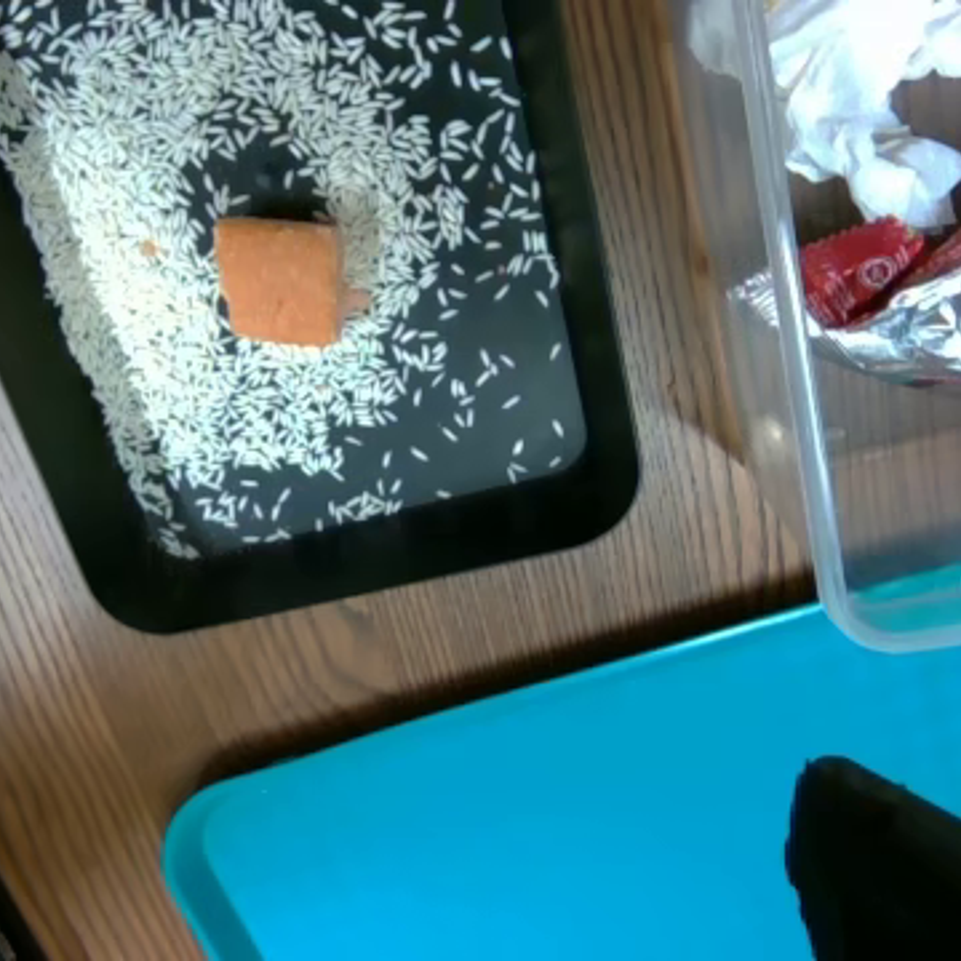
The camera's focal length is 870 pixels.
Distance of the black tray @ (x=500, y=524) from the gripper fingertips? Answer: 21.6 cm
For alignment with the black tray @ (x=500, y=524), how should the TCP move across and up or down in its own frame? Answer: right 4.2 cm, down 7.5 cm
